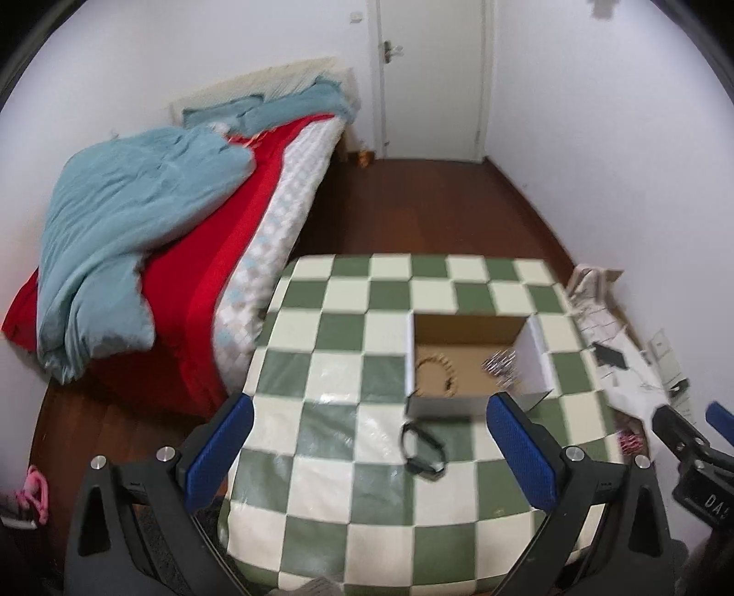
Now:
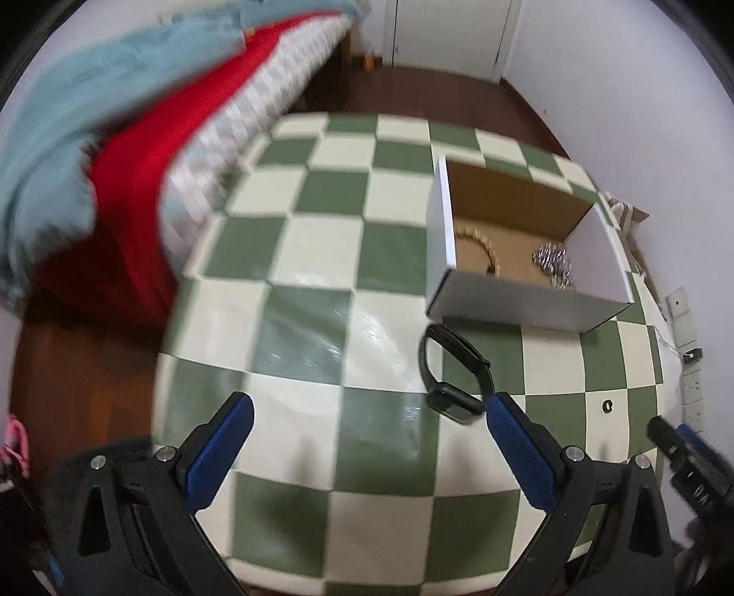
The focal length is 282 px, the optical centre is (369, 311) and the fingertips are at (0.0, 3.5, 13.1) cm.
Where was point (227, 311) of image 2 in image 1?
[277, 418]
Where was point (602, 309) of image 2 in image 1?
[531, 398]
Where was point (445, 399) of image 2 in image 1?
[413, 466]
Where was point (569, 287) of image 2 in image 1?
[513, 382]
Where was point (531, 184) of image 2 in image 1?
[476, 317]
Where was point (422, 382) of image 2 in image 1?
[403, 458]
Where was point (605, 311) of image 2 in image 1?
[533, 399]
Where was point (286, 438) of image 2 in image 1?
[319, 494]
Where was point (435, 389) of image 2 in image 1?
[407, 461]
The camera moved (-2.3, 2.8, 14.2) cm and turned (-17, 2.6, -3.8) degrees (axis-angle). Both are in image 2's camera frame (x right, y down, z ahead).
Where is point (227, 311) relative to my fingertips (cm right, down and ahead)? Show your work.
In image 1: (277, 418)
Lens distortion: small
Without the rotation = (277, 418) rotated by (17, -2.6, 3.8) degrees = (265, 324)
Shift in x = 265 - 227 = 38 px
Pixels from centre = 265 - 369 = -104 px
Depth = (focal length × move right - pixels from centre × move ahead) / shift = (282 × (-2.3) - (-104) × 14.2) / 38 = (-648.6 - (-1476.8)) / 38 = 828.2 / 38 = 21.8 cm
Right of the camera ≈ -12.0 cm
Down from the camera ≈ 0.0 cm
From the fingertips = (right, down, depth) - fingertips = (-12.0, 0.0, 21.8) - (0.0, 3.5, 13.1) = (-12.0, -3.5, 8.7) cm
Would the fingertips close on that exact spot? no
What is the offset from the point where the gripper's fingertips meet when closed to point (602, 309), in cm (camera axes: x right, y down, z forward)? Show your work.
In image 1: (531, 398)
Lens distortion: too large to triangulate
Depth ≈ 17.6 cm
Right of the camera ≈ 19.5 cm
Down from the camera ≈ -0.2 cm
From the fingertips = (right, down, depth) - fingertips = (19.5, -0.2, 17.6) - (0.0, 3.5, 13.1) = (19.5, -3.7, 4.5) cm
Would the fingertips close on that exact spot? no
